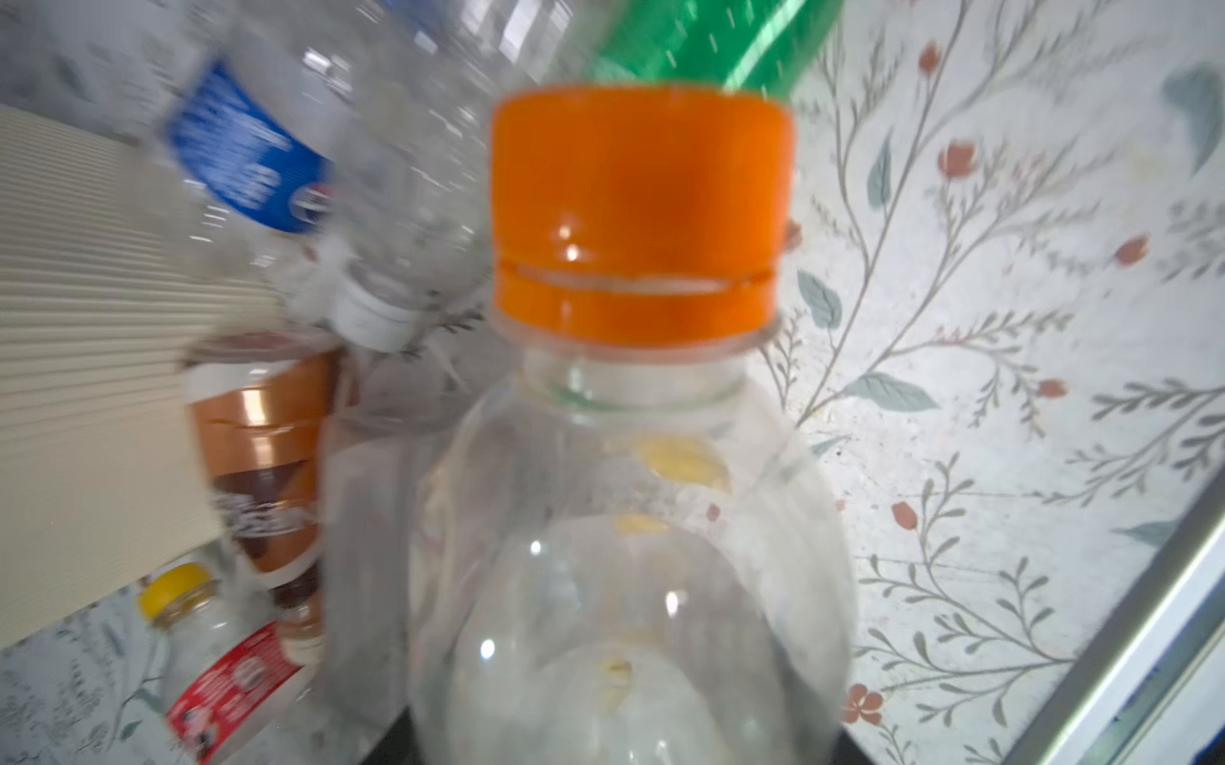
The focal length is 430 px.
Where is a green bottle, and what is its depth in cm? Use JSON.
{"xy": [729, 43], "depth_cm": 11.8}
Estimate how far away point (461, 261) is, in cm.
16.3
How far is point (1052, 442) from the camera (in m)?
0.148
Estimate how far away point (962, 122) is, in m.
0.142
